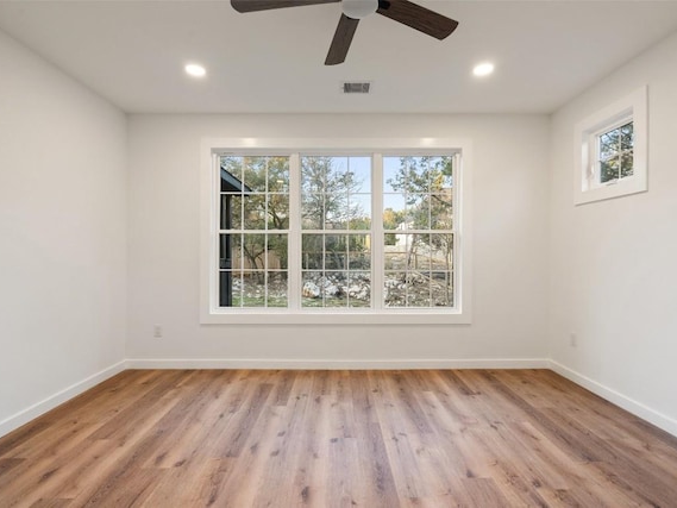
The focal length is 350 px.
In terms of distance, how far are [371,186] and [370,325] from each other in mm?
1481

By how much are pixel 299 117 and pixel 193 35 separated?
140cm

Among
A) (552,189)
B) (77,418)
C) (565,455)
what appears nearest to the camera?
(565,455)

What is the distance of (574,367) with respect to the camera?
10.6 ft

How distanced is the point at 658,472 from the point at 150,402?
3383 millimetres

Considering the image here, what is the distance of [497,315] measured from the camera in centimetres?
359

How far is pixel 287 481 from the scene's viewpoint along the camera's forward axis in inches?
71.4

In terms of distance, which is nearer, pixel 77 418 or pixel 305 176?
pixel 77 418

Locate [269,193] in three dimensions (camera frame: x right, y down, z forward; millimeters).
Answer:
(-743, -656, 3760)

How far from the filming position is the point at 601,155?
10.1 feet

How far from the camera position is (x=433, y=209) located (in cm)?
376

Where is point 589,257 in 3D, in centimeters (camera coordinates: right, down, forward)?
(223, 3, 304)

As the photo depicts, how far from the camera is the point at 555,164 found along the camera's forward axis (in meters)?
3.54

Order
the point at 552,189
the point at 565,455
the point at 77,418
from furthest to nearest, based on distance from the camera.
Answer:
1. the point at 552,189
2. the point at 77,418
3. the point at 565,455

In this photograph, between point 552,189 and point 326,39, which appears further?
point 552,189

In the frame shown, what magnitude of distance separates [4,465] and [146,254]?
6.71ft

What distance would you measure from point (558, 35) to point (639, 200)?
4.39 feet

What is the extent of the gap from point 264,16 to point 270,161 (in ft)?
5.66

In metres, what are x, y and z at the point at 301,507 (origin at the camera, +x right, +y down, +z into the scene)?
(-0.17, 1.18, 1.62)

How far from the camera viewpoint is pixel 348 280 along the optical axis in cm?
377

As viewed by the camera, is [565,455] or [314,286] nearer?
[565,455]

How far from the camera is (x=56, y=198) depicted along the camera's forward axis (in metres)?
2.75

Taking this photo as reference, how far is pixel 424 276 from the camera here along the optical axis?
3753 millimetres
